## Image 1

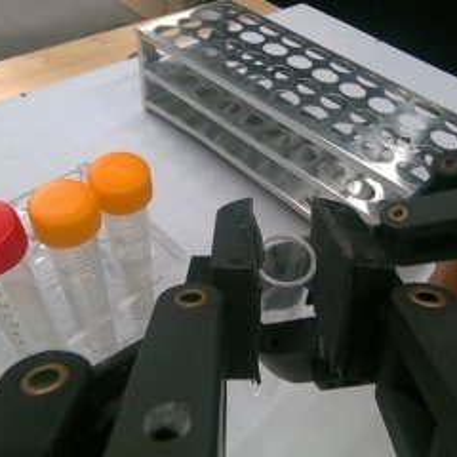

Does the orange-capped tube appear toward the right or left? left
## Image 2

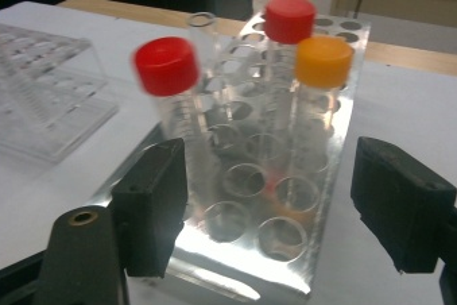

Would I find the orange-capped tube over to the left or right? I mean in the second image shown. right
